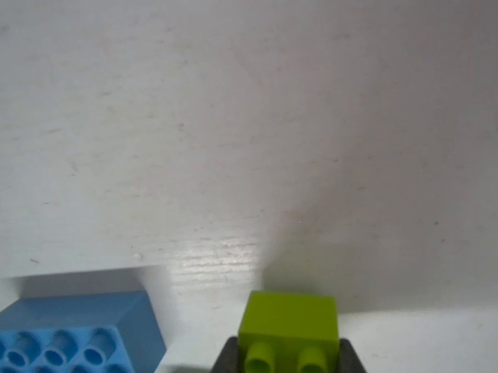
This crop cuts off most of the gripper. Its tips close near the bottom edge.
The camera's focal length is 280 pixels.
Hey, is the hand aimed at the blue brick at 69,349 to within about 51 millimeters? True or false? False
